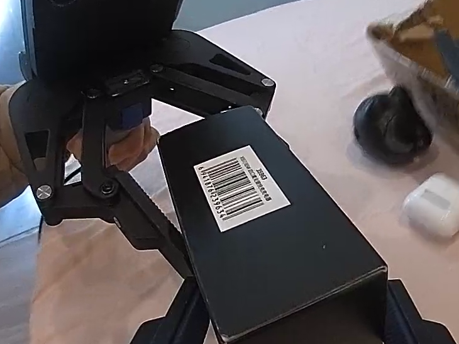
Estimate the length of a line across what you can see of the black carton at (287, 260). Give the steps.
Physical size ≈ 4.1 cm
Edge pixels: (204, 298), (357, 230)
Apparent size = √((357 - 204)² + (298 - 230)²) = 167 px
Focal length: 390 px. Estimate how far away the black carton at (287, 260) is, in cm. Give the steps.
Distance from the camera = focal length · physical size / apparent size = 390 · 4.1 / 167 = 9.6 cm
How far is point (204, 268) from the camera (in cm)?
9.5
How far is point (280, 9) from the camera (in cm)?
72.4
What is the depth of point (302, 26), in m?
0.61
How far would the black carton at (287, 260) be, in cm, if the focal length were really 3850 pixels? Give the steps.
Distance from the camera = focal length · physical size / apparent size = 3850 · 4.1 / 167 = 94.5 cm
